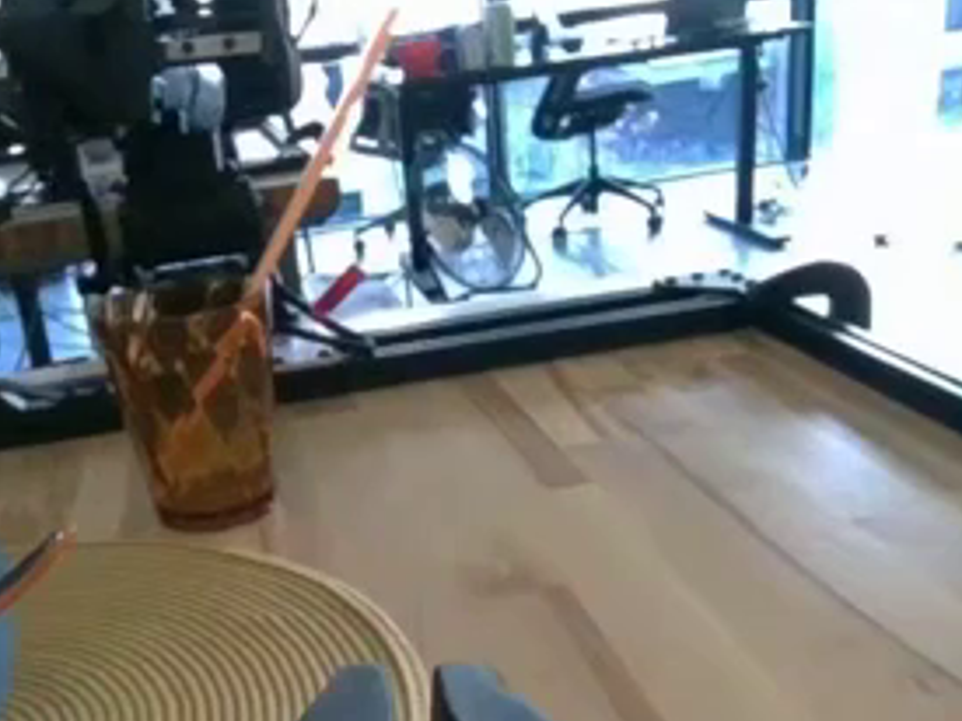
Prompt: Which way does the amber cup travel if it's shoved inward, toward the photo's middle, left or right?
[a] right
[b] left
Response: a

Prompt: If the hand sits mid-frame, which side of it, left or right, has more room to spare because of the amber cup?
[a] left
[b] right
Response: b

